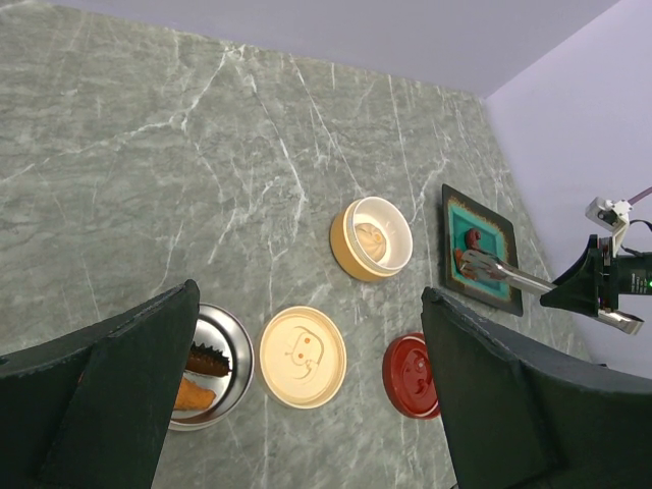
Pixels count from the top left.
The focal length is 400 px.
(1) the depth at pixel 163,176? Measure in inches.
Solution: 18.3in
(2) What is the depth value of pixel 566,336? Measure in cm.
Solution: 85.0cm
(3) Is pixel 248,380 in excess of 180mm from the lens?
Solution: yes
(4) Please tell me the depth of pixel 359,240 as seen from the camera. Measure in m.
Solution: 0.545m
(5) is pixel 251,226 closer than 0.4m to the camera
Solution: no
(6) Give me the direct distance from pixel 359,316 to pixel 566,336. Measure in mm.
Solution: 567mm
